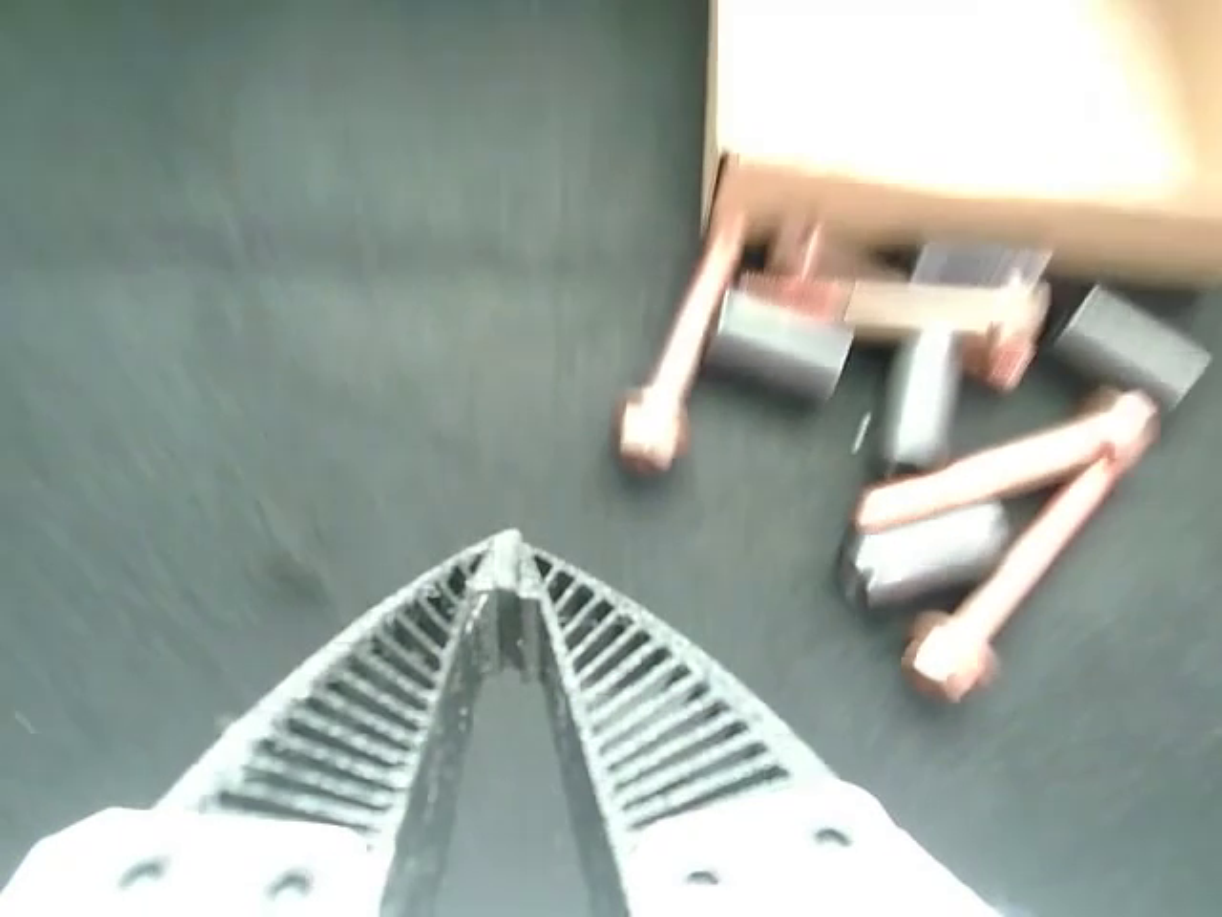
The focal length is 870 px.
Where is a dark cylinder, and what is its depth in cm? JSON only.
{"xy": [1110, 342], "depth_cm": 25.4}
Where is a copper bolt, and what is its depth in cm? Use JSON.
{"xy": [652, 411], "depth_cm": 22.8}
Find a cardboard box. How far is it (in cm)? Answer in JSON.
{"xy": [1037, 123], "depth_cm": 28.0}
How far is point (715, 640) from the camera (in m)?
0.22
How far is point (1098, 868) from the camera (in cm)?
20.7
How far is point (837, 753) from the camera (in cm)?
21.2
